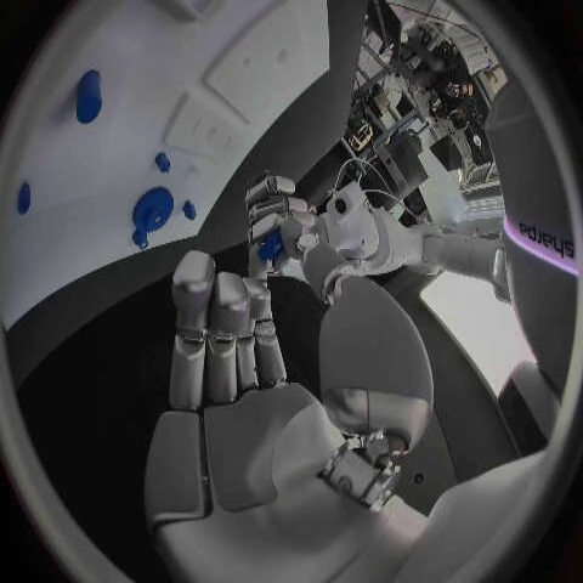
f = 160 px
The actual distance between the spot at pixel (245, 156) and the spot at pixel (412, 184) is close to 1301 millimeters.
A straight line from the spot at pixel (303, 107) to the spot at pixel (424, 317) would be 2488 millimeters long.
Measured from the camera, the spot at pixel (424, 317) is 1770 millimeters away.
